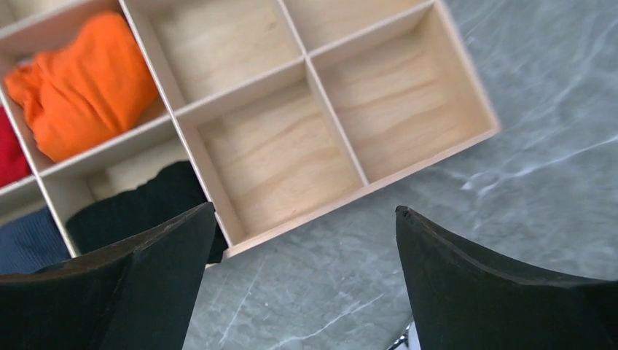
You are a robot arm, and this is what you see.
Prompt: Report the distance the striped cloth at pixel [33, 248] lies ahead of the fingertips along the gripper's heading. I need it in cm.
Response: 2.4

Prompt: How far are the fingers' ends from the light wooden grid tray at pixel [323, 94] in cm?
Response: 11.7

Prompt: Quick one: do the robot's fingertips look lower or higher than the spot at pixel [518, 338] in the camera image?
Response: higher

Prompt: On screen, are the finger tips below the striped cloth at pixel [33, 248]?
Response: no

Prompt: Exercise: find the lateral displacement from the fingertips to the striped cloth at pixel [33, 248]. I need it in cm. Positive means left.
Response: 20.2

